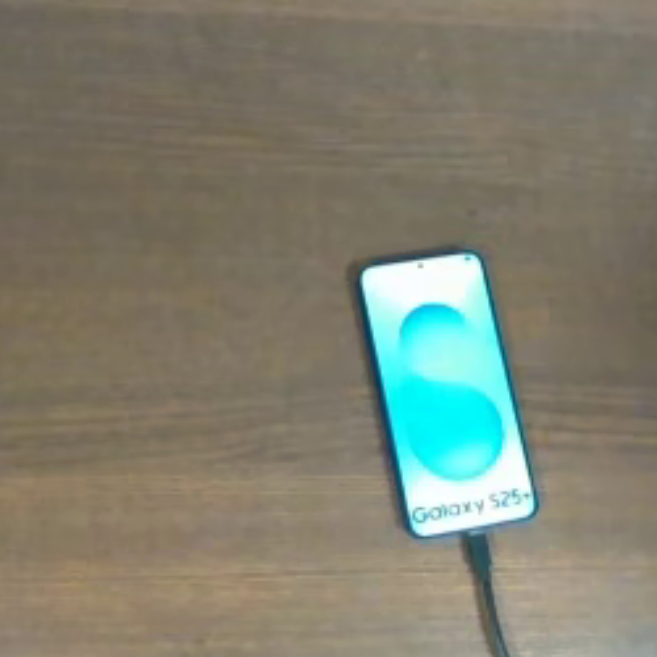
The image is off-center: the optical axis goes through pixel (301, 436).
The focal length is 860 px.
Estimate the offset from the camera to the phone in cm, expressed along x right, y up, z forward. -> [7.6, 7.1, 49.2]
